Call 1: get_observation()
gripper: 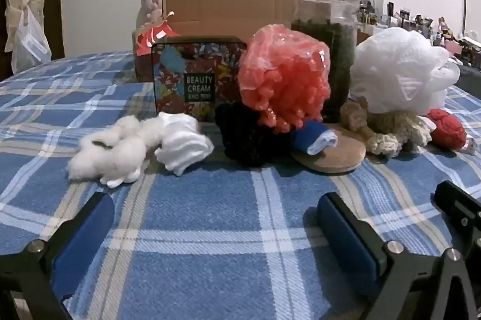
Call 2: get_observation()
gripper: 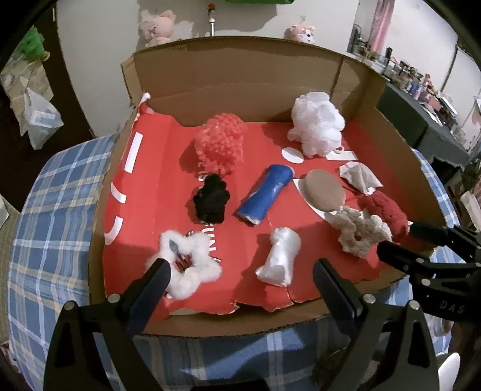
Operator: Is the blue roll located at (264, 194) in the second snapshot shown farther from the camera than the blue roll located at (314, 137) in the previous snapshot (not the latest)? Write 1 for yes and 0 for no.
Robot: 1
